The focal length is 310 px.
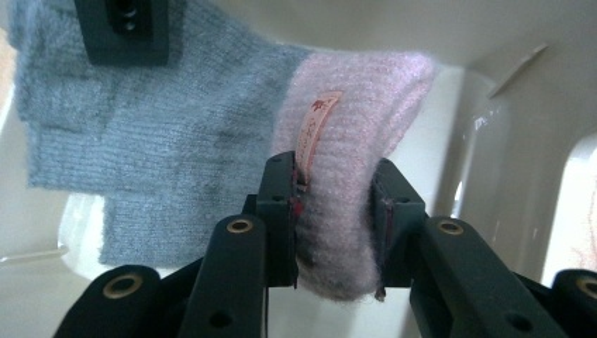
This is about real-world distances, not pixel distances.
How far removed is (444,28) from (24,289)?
0.254m

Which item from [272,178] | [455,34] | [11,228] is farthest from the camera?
[11,228]

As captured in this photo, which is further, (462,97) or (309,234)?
(462,97)

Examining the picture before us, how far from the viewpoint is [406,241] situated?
74 mm

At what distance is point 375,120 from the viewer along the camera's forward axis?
90 mm

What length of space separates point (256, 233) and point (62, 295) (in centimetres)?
17.6

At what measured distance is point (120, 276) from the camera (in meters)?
0.056

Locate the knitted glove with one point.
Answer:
[213,141]

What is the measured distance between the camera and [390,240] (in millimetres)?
74

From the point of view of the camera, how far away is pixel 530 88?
0.430ft

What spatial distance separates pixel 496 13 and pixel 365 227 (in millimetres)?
105

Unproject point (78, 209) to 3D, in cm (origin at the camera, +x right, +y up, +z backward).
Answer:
(-14.9, -2.7, -20.4)

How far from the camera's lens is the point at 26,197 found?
0.181 metres

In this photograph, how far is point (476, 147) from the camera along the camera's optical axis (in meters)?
0.149

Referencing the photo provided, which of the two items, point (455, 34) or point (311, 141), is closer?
point (311, 141)

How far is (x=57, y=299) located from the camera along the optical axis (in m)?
0.168

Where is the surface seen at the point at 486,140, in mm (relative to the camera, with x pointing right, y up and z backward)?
(92, 14, -148)

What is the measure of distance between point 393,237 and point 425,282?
1.2 centimetres
